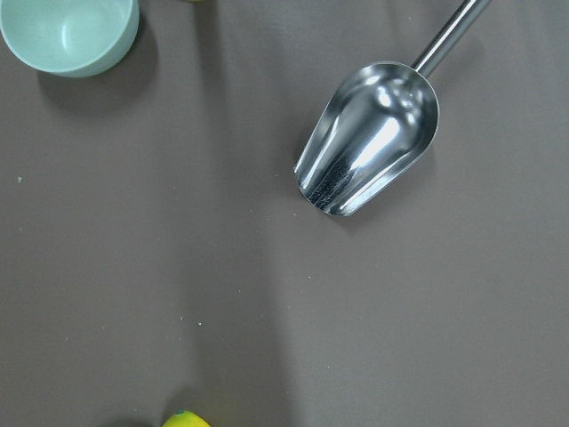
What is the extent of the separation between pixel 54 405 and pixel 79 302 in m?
0.107

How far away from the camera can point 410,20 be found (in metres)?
0.404

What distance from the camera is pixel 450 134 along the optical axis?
1.286 ft

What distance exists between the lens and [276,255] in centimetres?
40.1

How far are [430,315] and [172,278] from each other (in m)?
0.251

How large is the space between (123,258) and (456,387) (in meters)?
0.344

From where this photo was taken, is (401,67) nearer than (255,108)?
Yes

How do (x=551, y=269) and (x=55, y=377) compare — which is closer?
(x=551, y=269)

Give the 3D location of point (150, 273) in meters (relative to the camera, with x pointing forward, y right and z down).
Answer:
(0.413, -0.136, 0.062)

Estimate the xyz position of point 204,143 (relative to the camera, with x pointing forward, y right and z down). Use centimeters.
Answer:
(41.7, -8.3, -7.0)

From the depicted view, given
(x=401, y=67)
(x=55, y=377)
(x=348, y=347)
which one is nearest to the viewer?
(x=401, y=67)

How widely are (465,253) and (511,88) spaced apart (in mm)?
162

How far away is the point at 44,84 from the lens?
43.9cm

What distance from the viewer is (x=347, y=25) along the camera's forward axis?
41.0 cm

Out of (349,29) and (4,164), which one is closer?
(349,29)

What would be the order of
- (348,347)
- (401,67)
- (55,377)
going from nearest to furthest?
(401,67)
(348,347)
(55,377)

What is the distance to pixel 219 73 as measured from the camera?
42.0cm

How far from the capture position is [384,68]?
0.370 metres

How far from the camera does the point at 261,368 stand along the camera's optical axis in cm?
39.6

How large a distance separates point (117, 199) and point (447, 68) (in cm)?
35.3

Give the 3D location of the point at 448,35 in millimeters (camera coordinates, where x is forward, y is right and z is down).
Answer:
(352, 140, -152)

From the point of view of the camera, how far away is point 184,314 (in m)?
0.407

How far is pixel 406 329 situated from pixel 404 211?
0.111 metres
